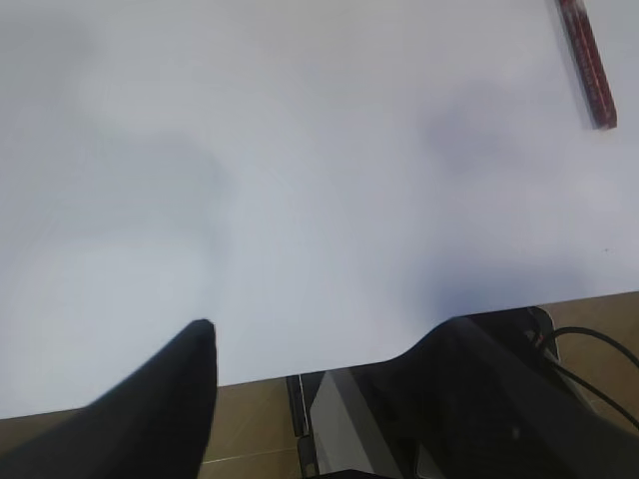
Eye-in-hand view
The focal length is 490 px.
**Looking at this frame, how far are the fingertips from the red glue pen at (589, 60)?**
About 34 centimeters.

